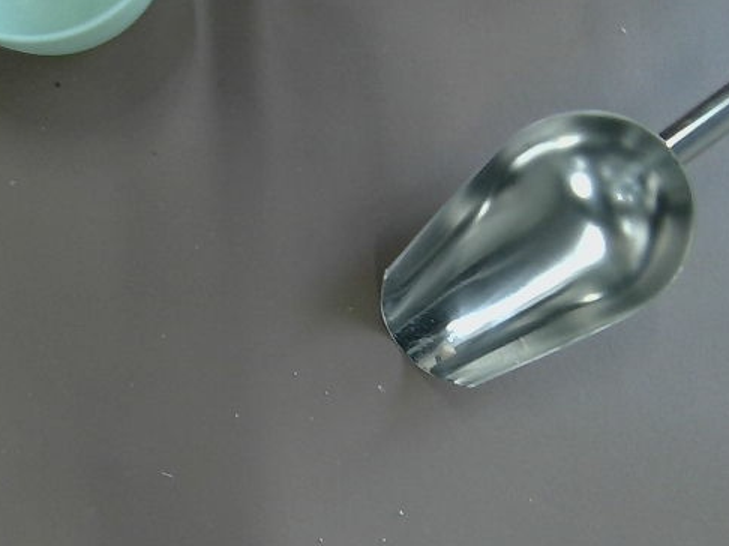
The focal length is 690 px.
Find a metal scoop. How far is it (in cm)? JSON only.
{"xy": [543, 249], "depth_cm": 32.8}
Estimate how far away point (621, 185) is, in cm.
32.5
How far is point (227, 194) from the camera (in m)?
0.36
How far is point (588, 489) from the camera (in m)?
0.35
